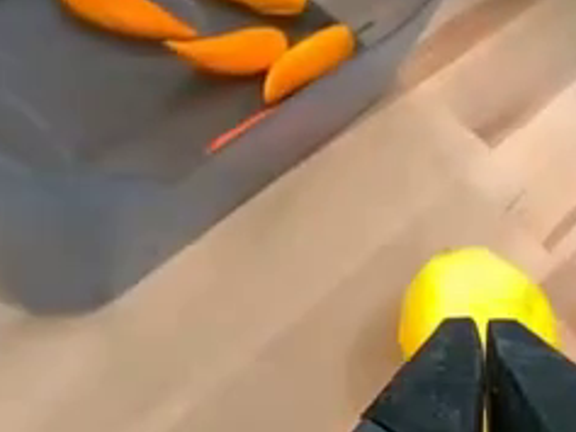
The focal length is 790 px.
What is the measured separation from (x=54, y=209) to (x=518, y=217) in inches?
7.15

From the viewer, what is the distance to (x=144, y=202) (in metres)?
0.217

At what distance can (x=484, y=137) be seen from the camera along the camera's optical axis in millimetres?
327

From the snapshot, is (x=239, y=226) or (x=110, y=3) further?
(x=110, y=3)

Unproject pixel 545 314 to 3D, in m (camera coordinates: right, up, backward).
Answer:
(0.078, -0.030, -0.230)

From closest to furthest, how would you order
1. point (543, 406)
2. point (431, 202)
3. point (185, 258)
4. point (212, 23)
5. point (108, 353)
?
1. point (543, 406)
2. point (108, 353)
3. point (185, 258)
4. point (431, 202)
5. point (212, 23)

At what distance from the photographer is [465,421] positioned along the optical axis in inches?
2.79

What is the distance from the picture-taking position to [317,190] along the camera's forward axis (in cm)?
29.4

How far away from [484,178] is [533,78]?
2.82 inches

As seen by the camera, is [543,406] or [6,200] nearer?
[543,406]

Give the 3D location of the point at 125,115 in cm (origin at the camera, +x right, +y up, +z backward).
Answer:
(-5.6, 3.6, -29.4)

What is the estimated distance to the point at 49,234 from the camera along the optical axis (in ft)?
0.701

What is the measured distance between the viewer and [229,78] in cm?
31.3

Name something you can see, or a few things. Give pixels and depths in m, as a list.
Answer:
- yellow fruit [472, 294]: 0.230 m

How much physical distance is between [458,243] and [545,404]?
0.734ft

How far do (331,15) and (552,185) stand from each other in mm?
121

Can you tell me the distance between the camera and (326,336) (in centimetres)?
26.2

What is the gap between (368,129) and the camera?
0.316m
